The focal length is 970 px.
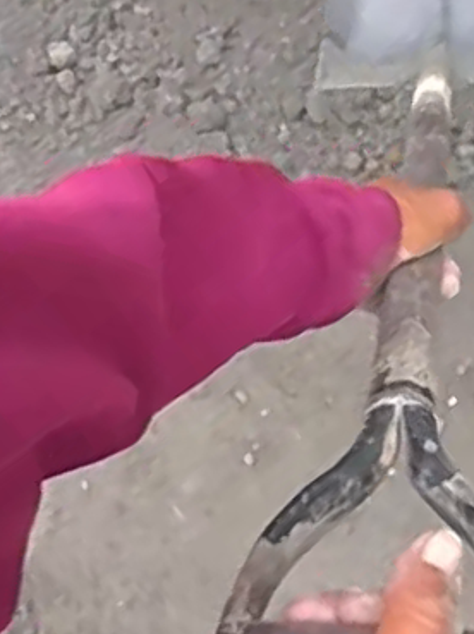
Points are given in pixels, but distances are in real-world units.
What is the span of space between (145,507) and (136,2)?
101.5 centimetres

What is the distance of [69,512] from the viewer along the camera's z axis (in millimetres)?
1441

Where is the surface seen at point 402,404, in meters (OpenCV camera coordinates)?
(0.076, 0.040, 0.440)

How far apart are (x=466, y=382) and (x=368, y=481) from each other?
1.182 metres

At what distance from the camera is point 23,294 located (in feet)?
0.772

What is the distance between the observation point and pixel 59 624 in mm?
1360

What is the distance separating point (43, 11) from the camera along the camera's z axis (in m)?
2.017

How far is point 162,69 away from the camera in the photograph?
1.918m

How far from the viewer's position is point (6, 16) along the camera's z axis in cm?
202.9

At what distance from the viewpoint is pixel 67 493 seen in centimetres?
145.3

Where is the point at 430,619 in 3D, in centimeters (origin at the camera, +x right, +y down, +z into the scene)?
(6.2, 9.6, 30.3)

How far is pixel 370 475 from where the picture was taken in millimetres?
419

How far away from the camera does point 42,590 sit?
137.7 cm

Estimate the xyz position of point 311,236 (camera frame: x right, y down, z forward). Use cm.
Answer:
(3.8, -4.0, 49.0)
